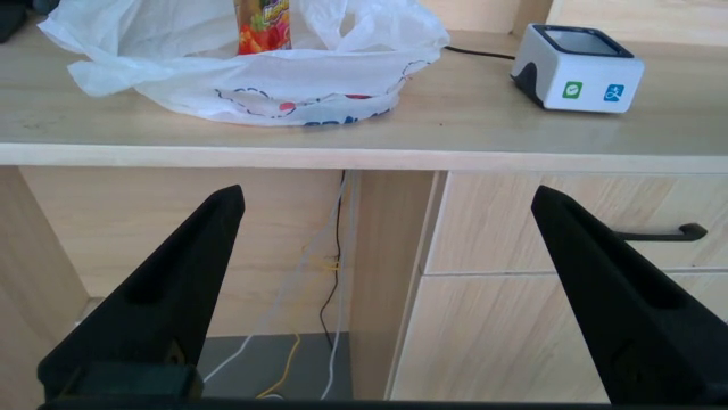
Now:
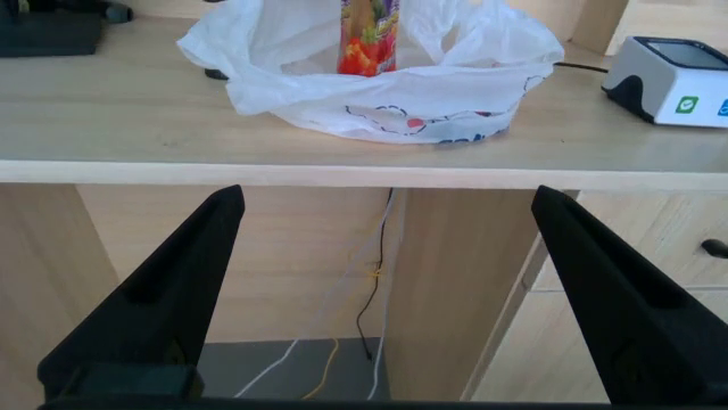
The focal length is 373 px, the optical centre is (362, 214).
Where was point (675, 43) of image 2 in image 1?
[573, 31]
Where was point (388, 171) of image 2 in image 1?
[248, 152]
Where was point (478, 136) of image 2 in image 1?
[349, 118]
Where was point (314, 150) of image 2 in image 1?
[179, 133]
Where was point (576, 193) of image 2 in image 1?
[445, 173]
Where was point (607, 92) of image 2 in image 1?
[515, 80]
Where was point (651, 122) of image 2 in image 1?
[542, 107]
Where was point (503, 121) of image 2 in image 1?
[380, 104]
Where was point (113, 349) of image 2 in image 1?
on the gripper
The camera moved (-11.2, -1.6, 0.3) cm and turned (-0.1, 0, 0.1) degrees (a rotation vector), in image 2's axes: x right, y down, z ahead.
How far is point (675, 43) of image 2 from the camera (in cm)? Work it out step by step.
Same point in image 1: (573, 31)
Lens distortion: small
Corrected for the turn = (573, 31) rotated by (0.1, 0, -0.1) degrees = (573, 30)
Parallax in x = 573 - 675 = -102 px
Pixels from centre = 573 - 362 = 211 px
Depth = (focal length * move right - pixels from centre * move ahead) / parallax = (373 * (-11.2) - 211 * 0.3) / (-102) = (-4177.6 - 63.3) / (-102) = -4240.9 / (-102) = 41.6 cm
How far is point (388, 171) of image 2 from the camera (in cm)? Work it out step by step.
Same point in image 1: (248, 152)
Lens distortion: small
Corrected for the turn = (248, 152) rotated by (0.1, 0, -0.1) degrees = (248, 152)
Parallax in x = 248 - 388 = -140 px
Pixels from centre = 248 - 362 = -114 px
Depth = (focal length * move right - pixels from centre * move ahead) / parallax = (373 * (-11.2) - (-114) * 0.3) / (-140) = (-4177.6 - (-34.2)) / (-140) = -4143.4 / (-140) = 29.6 cm
